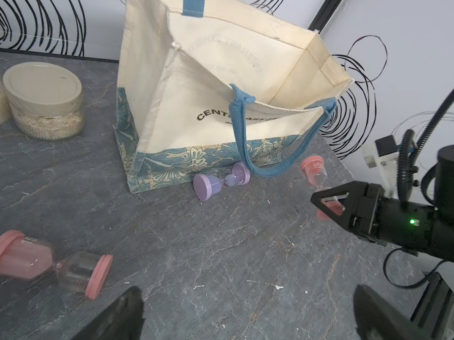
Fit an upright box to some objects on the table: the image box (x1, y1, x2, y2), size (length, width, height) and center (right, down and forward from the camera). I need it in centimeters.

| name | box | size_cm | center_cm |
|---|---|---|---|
| glass jar | [3, 62, 85, 140] | [7.7, 7.4, 7.4] | [-25.1, -8.3, 34.3] |

